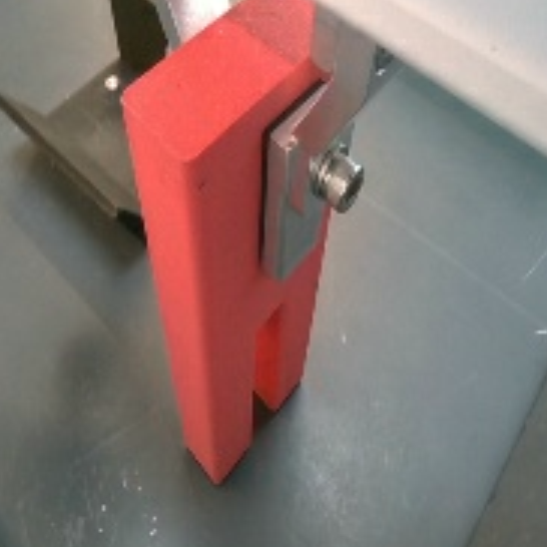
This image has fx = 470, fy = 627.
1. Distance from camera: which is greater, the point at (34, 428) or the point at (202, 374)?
The point at (34, 428)
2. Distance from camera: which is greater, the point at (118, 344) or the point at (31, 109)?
The point at (31, 109)
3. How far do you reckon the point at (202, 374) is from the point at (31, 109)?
234 mm
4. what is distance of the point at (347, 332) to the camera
262 mm
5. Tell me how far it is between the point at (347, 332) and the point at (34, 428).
169 mm
